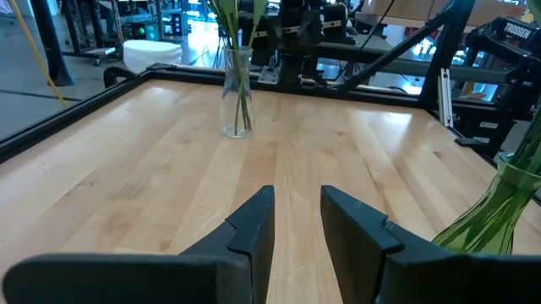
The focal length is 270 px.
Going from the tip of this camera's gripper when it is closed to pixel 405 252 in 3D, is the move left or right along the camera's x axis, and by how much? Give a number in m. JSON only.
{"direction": "right", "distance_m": 0.018}

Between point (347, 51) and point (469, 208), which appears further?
point (347, 51)

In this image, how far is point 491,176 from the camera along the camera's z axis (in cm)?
43.9

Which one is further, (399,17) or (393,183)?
(399,17)

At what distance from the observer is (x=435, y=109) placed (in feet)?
2.317

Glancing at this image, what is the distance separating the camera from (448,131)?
23.54 inches

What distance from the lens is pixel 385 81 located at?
824mm

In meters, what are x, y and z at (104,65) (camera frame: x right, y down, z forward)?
(-2.336, -1.240, 3.765)

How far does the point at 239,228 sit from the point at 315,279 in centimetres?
20.6

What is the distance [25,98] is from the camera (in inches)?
105.26

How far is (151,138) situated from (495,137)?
850 millimetres

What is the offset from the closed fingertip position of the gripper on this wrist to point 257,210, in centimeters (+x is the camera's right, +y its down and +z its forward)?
(-1.5, -0.2, -2.8)

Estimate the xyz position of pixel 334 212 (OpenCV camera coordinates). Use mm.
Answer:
(20, 19, 90)

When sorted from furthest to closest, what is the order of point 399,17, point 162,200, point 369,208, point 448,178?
point 399,17, point 448,178, point 162,200, point 369,208

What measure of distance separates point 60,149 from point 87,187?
11.7cm

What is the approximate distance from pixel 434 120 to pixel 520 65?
0.880 ft

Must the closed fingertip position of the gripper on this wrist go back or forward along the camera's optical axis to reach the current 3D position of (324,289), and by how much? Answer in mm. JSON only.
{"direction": "forward", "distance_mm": 130}

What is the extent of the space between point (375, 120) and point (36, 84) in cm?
380.8

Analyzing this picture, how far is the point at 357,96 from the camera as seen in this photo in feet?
2.349

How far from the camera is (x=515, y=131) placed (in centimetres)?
73.3

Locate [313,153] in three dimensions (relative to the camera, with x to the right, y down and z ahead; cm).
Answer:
(6.6, -0.2, 45.0)

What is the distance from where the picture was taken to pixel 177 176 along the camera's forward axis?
1.180 feet

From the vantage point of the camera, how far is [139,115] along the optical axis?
20.24 inches

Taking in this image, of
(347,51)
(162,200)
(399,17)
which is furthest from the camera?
(399,17)

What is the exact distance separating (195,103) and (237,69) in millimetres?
201

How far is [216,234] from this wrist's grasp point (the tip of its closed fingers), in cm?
4.9

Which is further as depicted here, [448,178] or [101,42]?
[101,42]
